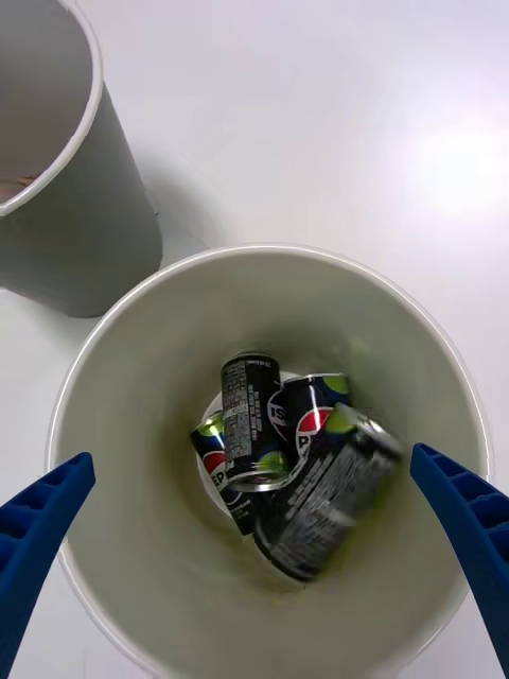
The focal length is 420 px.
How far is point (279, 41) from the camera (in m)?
0.538
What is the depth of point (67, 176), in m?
0.258
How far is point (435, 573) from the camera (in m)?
0.184
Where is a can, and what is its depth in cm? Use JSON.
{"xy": [344, 470], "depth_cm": 25.1}
